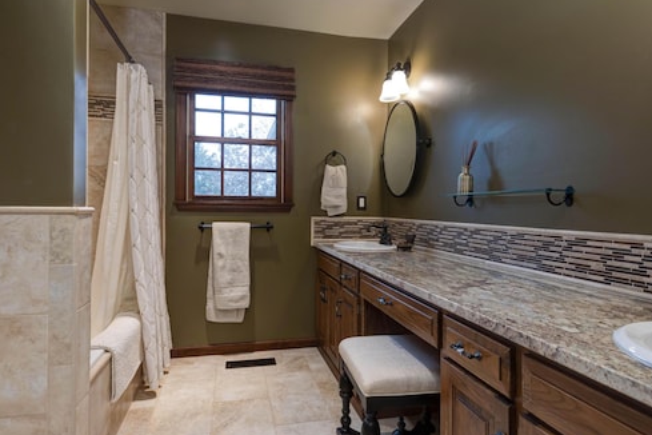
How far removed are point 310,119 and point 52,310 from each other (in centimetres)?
219

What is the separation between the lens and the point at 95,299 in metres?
2.26

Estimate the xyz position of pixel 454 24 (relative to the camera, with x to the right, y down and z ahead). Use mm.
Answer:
(749, -1123, 2168)

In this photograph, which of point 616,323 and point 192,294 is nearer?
point 616,323

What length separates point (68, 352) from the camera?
1.35 m

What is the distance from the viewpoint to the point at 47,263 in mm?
1325

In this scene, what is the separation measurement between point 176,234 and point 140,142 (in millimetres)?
800

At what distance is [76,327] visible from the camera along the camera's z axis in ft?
4.50

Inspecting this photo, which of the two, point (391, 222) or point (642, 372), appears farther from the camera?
point (391, 222)

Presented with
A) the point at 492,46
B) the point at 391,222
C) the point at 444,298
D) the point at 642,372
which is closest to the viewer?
the point at 642,372

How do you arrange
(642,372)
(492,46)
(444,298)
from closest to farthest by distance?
(642,372) → (444,298) → (492,46)

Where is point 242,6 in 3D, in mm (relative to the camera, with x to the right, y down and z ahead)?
(-581, -1486, 2712)

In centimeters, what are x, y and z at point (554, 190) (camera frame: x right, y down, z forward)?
(89, -11, 145)

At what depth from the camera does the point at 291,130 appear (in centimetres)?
303

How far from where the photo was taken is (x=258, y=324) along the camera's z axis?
121 inches

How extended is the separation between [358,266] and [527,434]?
1.15m

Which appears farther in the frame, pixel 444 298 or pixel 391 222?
pixel 391 222

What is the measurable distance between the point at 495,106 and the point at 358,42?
5.56ft

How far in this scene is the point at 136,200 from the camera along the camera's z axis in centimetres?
229

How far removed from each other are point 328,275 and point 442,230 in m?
0.85

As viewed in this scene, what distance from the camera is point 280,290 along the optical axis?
10.2ft

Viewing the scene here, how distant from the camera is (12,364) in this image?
4.36 feet

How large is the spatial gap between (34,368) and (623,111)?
2079 millimetres
